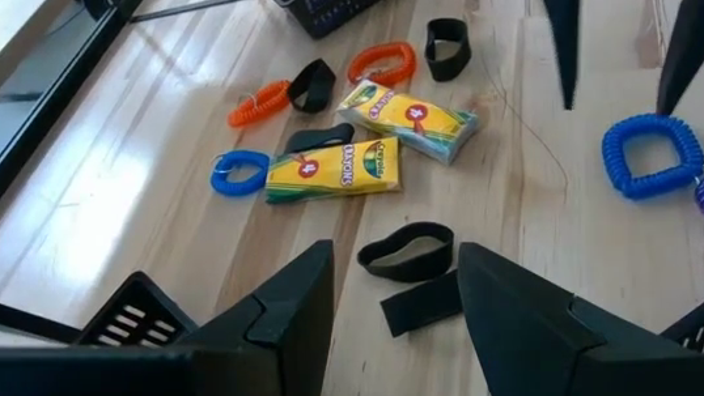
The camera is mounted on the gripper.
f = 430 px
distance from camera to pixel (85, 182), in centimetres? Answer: 40.2 cm.
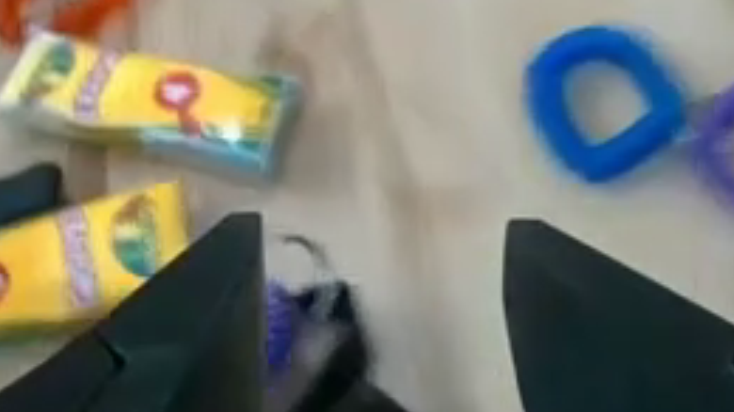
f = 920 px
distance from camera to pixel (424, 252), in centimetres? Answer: 28.4 cm.
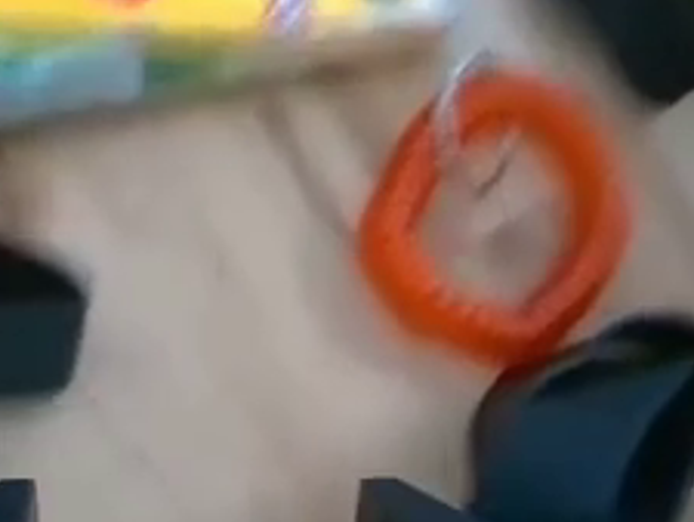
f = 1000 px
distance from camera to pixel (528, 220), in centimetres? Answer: 19.9 cm.
